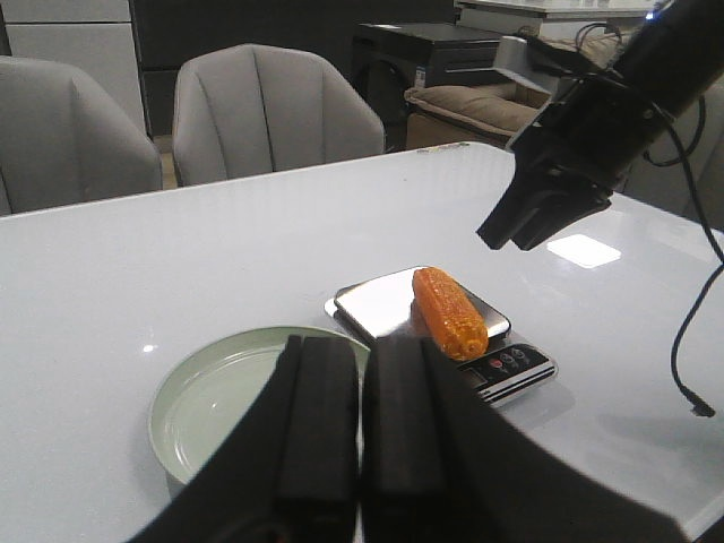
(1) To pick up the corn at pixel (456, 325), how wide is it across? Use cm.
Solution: 5
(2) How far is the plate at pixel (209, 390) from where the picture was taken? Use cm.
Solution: 48
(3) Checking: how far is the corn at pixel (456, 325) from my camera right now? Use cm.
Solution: 47
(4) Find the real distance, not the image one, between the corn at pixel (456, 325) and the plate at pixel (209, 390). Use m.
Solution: 0.22
